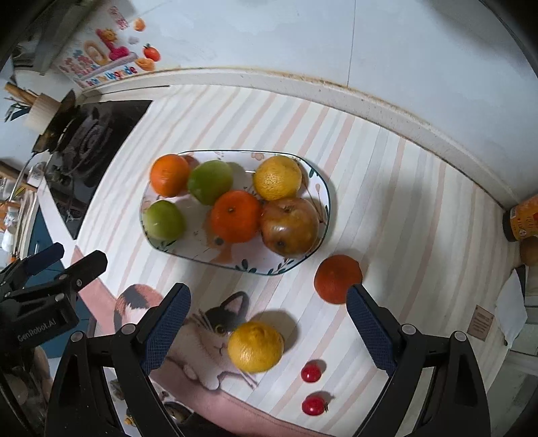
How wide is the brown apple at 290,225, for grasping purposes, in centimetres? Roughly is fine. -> about 6 cm
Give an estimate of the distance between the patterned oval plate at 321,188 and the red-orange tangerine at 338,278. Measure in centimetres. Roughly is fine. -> about 11 cm
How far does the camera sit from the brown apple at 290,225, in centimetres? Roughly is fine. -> about 19 cm
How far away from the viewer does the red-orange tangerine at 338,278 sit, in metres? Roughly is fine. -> about 0.20 m
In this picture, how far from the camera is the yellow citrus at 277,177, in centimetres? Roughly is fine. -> about 22 cm
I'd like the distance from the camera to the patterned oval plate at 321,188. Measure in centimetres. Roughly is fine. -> about 25 cm
